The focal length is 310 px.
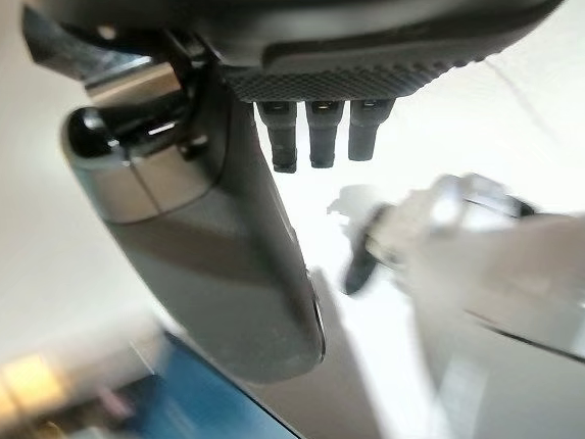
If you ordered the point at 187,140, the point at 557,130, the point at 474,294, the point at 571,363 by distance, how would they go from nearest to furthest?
the point at 187,140 → the point at 571,363 → the point at 474,294 → the point at 557,130

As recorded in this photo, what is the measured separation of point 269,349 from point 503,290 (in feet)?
0.321

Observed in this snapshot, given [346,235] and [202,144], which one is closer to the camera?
[202,144]

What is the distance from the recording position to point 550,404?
0.305 feet

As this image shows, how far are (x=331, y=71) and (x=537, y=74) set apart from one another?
825mm

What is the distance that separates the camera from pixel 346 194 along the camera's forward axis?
2.149ft

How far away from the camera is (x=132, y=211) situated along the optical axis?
0.060m

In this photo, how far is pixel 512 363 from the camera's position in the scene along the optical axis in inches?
4.23

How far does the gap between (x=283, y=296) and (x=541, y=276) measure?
9.9 centimetres

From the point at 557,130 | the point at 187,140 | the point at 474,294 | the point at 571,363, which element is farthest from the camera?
the point at 557,130

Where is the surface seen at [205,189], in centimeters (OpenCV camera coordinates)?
(-1.6, -0.6, 5.9)

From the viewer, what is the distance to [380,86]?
69mm

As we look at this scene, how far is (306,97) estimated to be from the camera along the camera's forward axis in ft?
0.235

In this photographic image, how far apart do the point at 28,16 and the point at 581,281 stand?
0.152 metres

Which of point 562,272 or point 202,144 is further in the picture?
point 562,272

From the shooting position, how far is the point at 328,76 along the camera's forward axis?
63 millimetres

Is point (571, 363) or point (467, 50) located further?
point (571, 363)

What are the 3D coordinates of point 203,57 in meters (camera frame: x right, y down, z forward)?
(-0.015, -0.027, 0.052)

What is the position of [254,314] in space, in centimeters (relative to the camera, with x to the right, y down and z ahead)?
(-1.0, 2.6, 8.3)

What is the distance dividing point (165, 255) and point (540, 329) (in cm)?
12.2

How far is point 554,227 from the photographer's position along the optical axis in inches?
4.69

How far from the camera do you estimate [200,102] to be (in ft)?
0.174

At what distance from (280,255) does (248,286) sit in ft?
0.036
